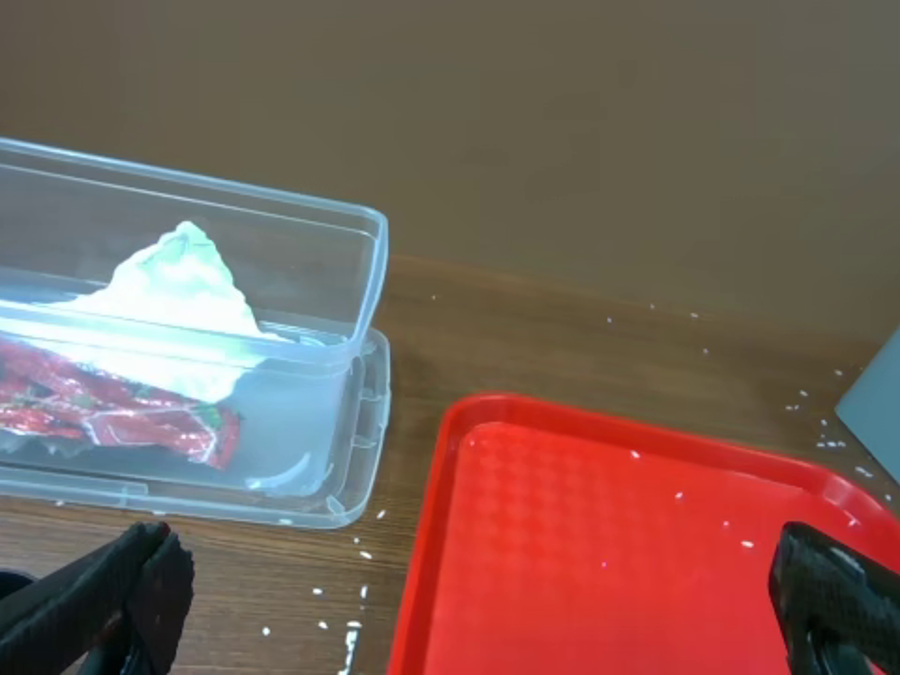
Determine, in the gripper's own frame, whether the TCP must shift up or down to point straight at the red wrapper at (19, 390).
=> Down
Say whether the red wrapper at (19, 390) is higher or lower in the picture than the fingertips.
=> Higher
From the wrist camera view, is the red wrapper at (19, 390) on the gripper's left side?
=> Yep
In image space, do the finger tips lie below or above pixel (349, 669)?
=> Above
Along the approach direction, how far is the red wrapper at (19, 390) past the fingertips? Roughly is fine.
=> 16cm
